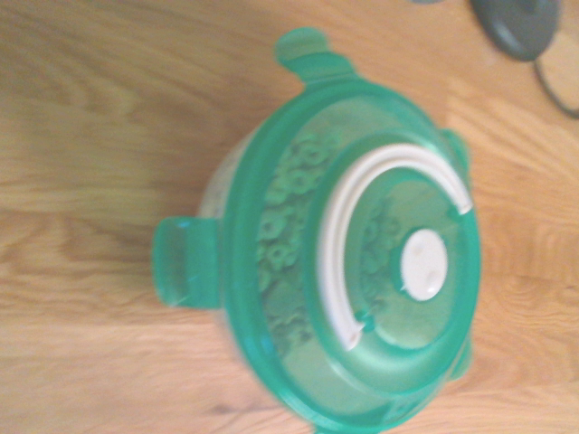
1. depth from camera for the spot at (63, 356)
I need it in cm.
~24.8 cm.
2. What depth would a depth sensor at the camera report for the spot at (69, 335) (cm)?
~24.9 cm.
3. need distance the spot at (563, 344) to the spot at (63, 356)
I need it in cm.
~45.8 cm.
